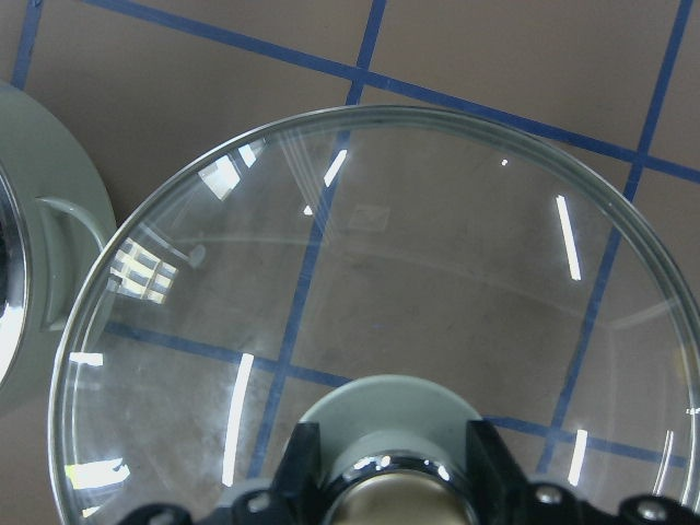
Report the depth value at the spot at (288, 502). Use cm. approx. 10.8 cm
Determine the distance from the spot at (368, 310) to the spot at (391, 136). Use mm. approx. 180 mm
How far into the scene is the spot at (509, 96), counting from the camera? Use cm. approx. 39.5 cm
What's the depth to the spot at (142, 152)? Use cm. approx. 38.2 cm
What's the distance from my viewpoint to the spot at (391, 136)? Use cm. approx. 19.9 cm
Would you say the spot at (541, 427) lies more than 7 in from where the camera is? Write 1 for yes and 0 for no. 1
